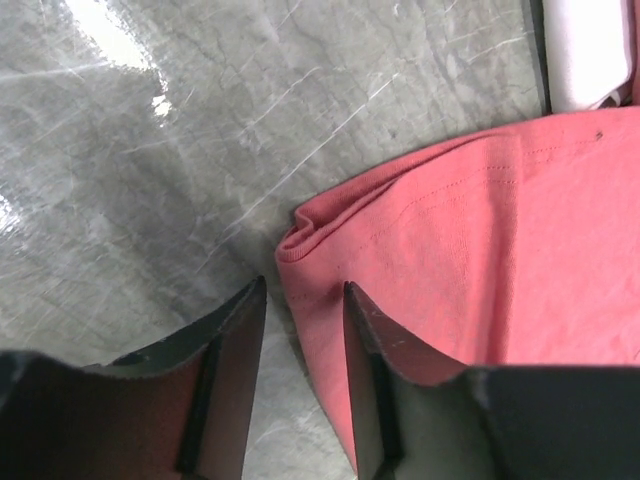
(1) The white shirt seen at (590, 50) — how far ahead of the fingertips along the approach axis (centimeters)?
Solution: 9.2 cm
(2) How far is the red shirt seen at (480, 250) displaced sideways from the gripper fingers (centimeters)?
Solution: Right by 8.4 cm
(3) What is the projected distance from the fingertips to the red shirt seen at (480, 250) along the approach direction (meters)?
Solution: 0.037 m
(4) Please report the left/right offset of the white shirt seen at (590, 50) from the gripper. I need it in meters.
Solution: Right by 0.123 m
